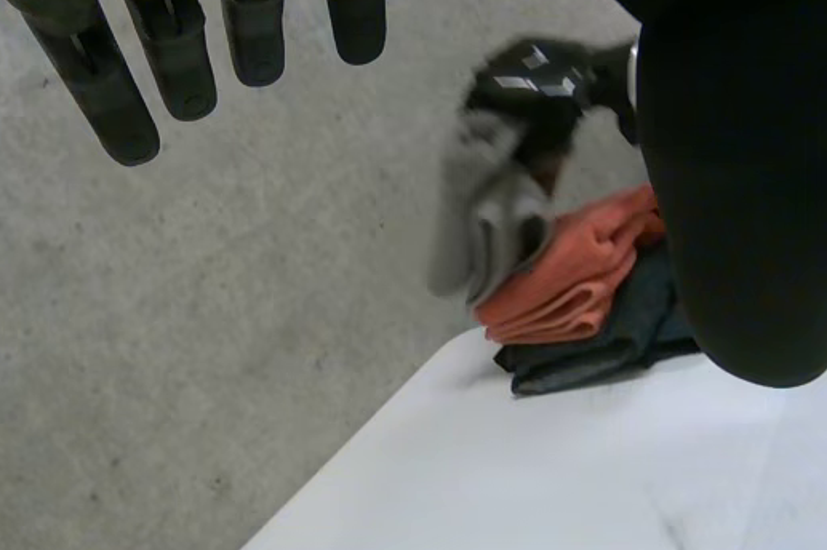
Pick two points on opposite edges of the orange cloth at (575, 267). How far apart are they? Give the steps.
Physical span: about 7.4 cm
Endpoints: (550, 244), (612, 300)
Span in the image = sqrt((612 - 550)^2 + (300 - 244)^2) = 84 px
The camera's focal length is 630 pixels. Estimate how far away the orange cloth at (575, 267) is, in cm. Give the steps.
Depth = focal length * physical span / span in the image = 630 * 7.4 / 84 = 55.5 cm
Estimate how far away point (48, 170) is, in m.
0.69
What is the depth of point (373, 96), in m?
1.03
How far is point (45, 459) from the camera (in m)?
0.62
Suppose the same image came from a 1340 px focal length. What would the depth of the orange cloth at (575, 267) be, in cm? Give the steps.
Depth = focal length * physical span / span in the image = 1340 * 7.4 / 84 = 118.0 cm
